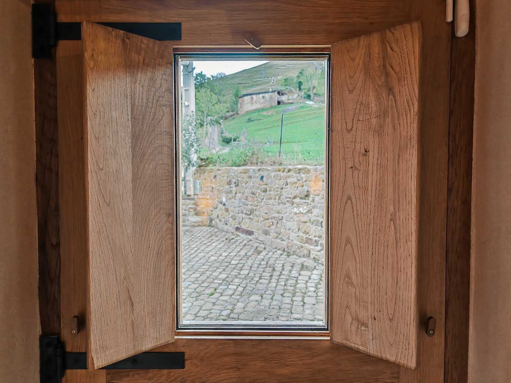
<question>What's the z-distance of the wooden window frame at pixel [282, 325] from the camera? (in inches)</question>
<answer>36.6 inches</answer>
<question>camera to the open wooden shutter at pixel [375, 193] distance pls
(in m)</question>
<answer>0.821 metres</answer>
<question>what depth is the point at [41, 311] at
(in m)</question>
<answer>0.901 metres</answer>
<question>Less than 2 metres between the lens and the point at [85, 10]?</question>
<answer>yes</answer>
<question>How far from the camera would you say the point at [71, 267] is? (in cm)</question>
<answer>89.4 centimetres</answer>
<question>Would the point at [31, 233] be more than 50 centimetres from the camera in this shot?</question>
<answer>yes</answer>
